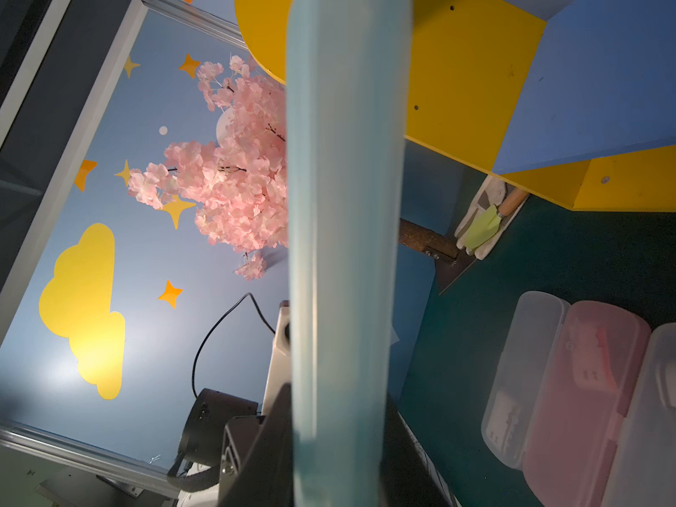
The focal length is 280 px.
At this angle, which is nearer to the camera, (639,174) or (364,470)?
(364,470)

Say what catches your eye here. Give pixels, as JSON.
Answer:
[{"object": "case", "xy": [341, 263]}]

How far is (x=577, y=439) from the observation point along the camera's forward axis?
1.075 ft

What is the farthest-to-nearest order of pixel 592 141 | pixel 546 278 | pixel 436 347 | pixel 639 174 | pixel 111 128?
pixel 111 128 > pixel 436 347 > pixel 546 278 > pixel 639 174 > pixel 592 141

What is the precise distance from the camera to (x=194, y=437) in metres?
0.268

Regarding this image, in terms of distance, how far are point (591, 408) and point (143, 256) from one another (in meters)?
0.868

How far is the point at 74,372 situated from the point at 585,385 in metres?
0.987

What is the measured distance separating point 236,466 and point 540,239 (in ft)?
1.655

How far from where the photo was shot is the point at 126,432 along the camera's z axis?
690 mm

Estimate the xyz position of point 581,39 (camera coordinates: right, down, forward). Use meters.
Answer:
(0.264, -0.217, 0.313)

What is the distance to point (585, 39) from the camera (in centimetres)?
30.8

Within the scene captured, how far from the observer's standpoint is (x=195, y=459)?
0.892 feet

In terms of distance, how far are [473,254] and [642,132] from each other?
1.324ft

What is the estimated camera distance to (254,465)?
6.2 centimetres

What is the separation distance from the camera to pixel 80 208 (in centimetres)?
67.9

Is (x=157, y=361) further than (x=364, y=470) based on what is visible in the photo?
Yes

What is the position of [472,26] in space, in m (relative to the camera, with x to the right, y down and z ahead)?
(0.178, -0.280, 0.372)

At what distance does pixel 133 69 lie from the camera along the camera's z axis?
0.705 m
